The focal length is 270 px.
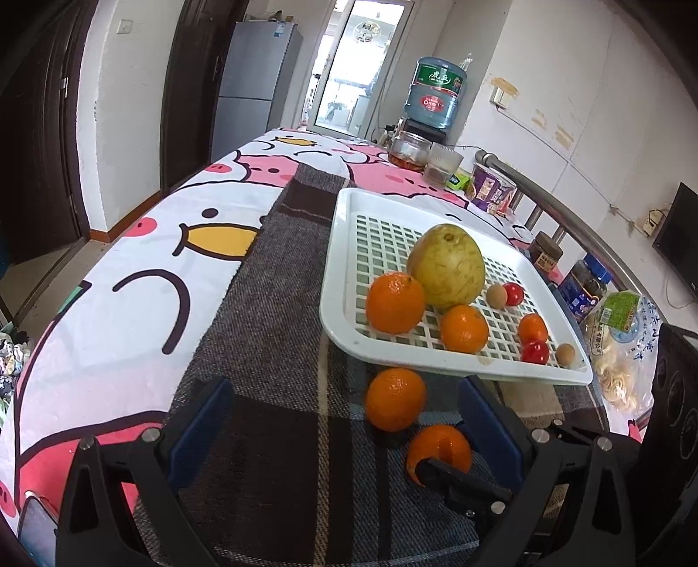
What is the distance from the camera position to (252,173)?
15.26 inches

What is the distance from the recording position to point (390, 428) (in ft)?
0.45

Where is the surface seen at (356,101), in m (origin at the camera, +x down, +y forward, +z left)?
(-2.297, 2.474, -0.127)

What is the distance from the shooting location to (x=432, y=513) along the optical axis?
11.6cm

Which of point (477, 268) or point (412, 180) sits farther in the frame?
point (412, 180)

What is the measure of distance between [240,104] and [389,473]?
8.233 feet

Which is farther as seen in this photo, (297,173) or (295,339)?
(297,173)

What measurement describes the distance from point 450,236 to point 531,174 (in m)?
1.39

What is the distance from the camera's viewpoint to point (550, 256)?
42.0cm

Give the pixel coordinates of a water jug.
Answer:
[434, 90]

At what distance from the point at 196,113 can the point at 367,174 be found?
2038 millimetres

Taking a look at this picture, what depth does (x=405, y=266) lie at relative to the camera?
0.894ft

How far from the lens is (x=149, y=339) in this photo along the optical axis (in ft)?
0.49

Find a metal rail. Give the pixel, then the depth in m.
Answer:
(563,210), 0.550 m

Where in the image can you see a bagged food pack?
(620, 340)

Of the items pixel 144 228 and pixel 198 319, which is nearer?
pixel 198 319

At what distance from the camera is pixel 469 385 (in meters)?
0.10

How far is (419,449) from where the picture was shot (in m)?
0.13

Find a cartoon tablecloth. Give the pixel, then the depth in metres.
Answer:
(144, 271), 0.190 metres

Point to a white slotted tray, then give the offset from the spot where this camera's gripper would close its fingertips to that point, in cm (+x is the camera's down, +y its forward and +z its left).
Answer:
(345,244), offset (-8.2, 9.4, 0.0)

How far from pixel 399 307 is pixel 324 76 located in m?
3.26

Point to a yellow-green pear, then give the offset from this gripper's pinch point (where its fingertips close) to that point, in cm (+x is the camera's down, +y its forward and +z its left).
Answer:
(446, 266), offset (-6.0, 6.2, -7.7)

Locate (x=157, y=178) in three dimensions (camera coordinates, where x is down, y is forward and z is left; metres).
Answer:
(-0.863, 1.410, 1.332)
